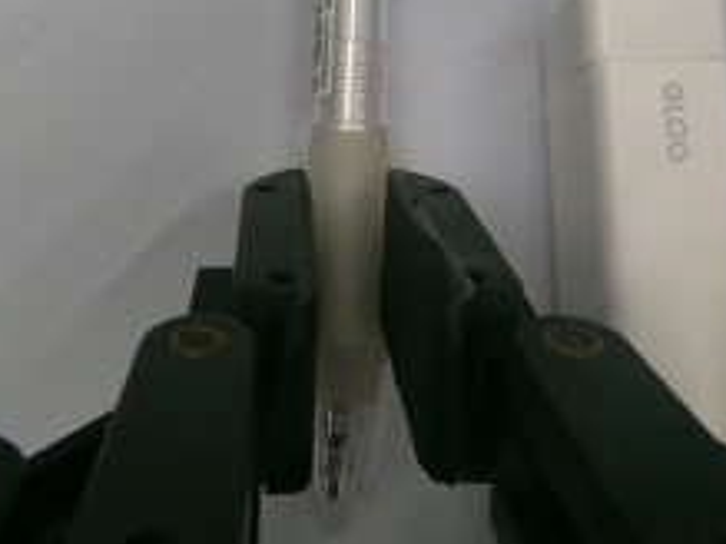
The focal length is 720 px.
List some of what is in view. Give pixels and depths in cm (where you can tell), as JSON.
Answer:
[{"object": "white glue stick", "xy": [654, 210], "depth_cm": 9.5}, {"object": "clear pen", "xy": [349, 127]}]

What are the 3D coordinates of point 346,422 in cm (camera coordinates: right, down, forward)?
(-0.2, 1.9, 9.3)

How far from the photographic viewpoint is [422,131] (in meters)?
0.115

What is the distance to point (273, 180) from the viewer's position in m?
0.099

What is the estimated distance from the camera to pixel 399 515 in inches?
4.37

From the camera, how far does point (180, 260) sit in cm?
11.1

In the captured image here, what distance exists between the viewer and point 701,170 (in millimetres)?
96

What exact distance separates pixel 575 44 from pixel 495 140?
0.064 feet

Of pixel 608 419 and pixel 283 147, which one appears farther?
pixel 283 147

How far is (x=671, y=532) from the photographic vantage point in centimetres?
5.3

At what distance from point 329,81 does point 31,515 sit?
6.2 centimetres

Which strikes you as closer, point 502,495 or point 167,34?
point 502,495

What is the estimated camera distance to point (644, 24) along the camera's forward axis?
9.7 centimetres

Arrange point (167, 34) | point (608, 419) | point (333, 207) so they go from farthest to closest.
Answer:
point (167, 34) → point (333, 207) → point (608, 419)

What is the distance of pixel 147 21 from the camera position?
0.112 metres

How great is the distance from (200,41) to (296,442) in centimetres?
6.8

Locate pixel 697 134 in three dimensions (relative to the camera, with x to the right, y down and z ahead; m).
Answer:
(0.043, -0.018, 0.096)
